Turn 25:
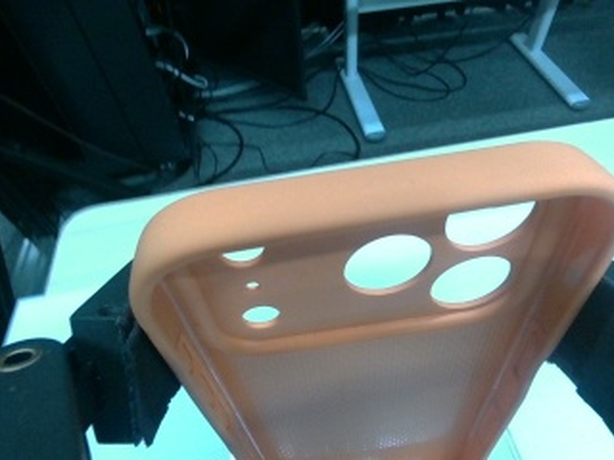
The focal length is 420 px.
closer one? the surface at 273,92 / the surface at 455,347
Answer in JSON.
{"answer": "surface at 455,347"}
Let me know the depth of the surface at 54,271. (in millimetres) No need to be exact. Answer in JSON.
{"answer_mm": 326}
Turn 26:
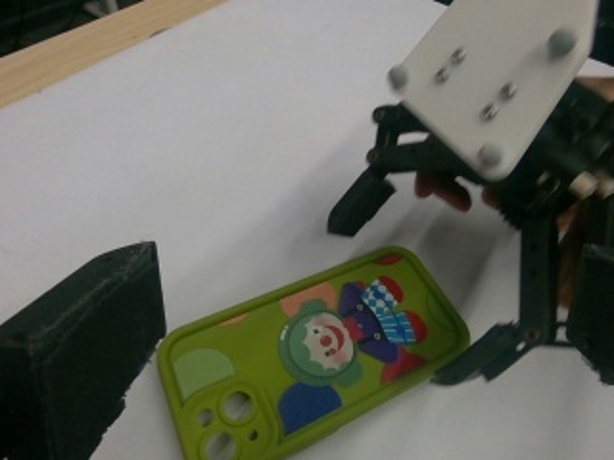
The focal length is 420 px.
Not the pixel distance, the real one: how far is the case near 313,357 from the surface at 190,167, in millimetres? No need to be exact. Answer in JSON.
{"answer_mm": 162}
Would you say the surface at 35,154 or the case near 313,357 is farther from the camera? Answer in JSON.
{"answer": "surface at 35,154"}
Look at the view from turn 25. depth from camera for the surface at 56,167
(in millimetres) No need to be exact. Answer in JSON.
{"answer_mm": 1110}
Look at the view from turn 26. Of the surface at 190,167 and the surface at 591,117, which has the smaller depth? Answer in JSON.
{"answer": "surface at 591,117"}
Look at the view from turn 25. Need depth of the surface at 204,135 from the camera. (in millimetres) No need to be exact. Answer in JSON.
{"answer_mm": 1484}
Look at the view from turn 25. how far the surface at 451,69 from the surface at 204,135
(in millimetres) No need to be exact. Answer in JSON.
{"answer_mm": 968}
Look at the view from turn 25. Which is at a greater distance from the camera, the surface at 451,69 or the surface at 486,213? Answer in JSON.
{"answer": "surface at 451,69"}
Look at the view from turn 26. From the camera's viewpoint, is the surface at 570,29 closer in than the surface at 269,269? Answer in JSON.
{"answer": true}
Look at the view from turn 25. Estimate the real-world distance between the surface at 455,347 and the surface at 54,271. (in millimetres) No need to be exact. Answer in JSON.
{"answer_mm": 325}
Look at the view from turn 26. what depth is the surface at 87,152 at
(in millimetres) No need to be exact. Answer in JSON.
{"answer_mm": 295}
